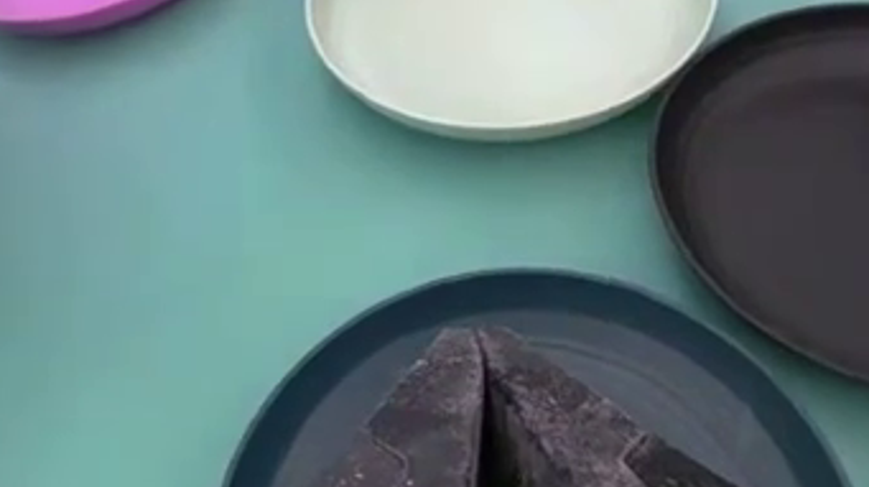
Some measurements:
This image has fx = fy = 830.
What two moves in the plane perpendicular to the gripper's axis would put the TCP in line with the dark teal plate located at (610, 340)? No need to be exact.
6 centimetres right; 8 centimetres down

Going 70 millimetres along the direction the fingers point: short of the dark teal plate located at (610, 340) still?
yes

